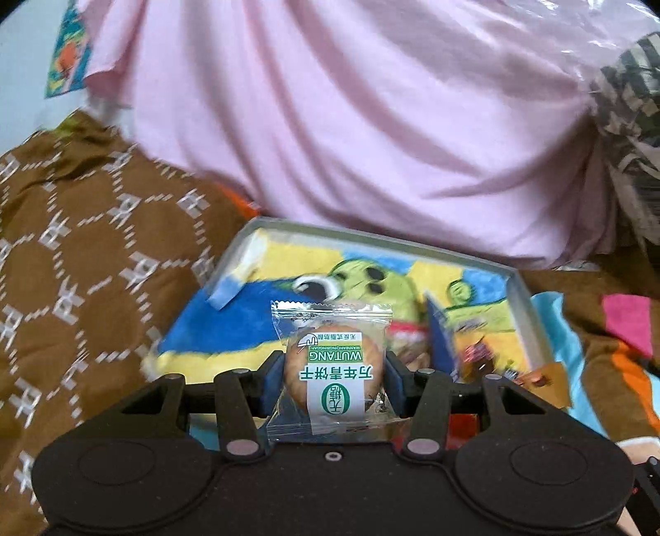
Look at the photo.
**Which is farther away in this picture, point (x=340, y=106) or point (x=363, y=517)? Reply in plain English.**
Point (x=340, y=106), by depth.

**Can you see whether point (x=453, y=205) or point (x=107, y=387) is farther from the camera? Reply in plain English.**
Point (x=453, y=205) is further.

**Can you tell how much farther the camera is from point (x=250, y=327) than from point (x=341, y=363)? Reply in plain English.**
Around 6 in deeper.

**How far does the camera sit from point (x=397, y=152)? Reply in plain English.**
That's 15 in.

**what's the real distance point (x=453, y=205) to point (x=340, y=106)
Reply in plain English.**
I get 8 in.

